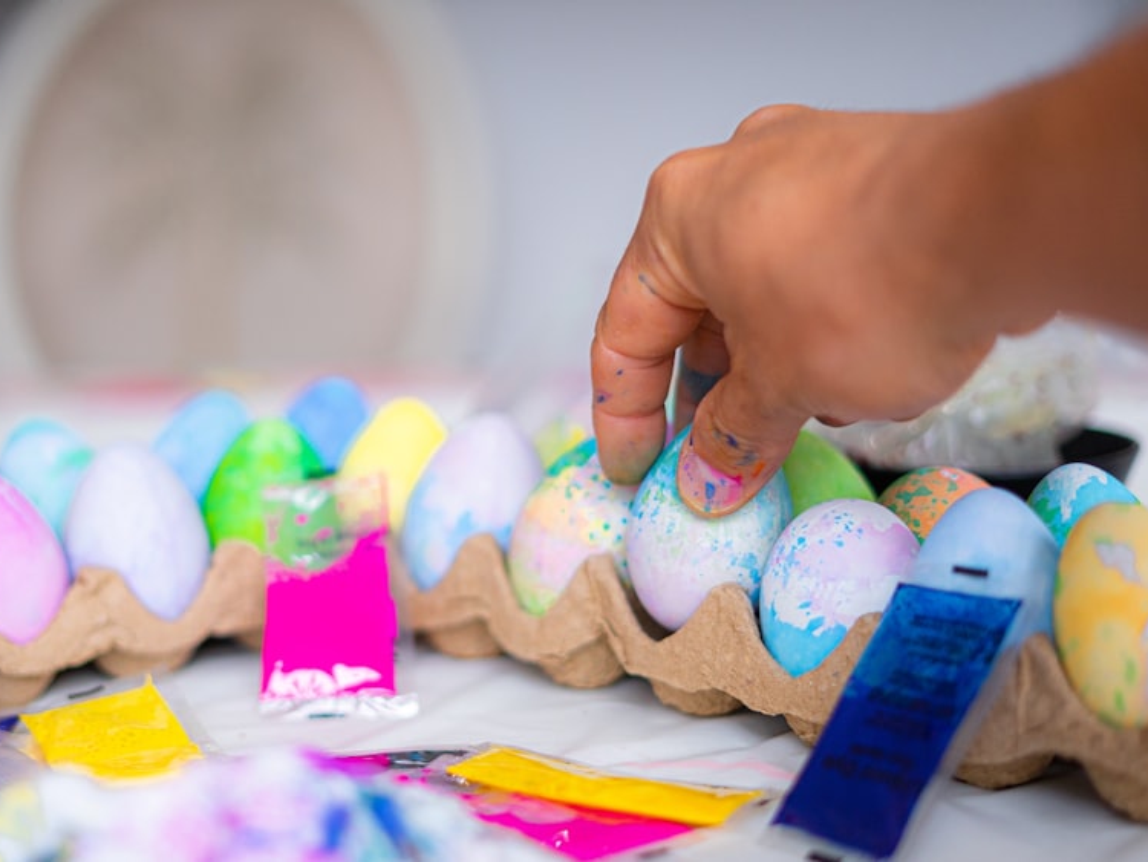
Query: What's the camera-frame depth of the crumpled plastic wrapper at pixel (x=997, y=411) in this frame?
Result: It's roughly 54.5 centimeters from the lens.
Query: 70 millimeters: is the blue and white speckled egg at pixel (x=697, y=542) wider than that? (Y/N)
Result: N
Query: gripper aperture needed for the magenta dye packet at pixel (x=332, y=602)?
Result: I'd say 3.7 centimeters.
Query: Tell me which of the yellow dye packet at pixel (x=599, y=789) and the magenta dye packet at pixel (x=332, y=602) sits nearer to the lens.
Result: The yellow dye packet, I think.
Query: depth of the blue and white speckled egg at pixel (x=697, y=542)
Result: Approximately 45.3 centimeters.
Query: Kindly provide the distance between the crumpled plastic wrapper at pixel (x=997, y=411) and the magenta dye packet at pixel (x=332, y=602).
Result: The distance is about 21.5 centimeters.
